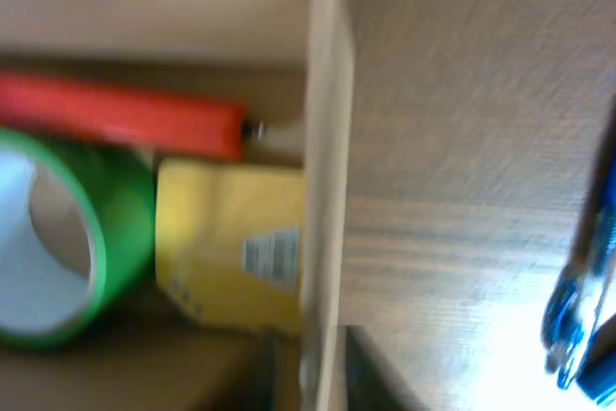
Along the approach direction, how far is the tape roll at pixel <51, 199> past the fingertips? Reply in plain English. Still 10.1 cm.
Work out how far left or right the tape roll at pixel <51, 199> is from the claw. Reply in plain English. Best guess: 13.4 cm left.
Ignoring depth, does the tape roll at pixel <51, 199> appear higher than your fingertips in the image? Yes.
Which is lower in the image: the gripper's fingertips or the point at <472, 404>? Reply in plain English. In the image, the point at <472, 404> appears lower than the gripper's fingertips.
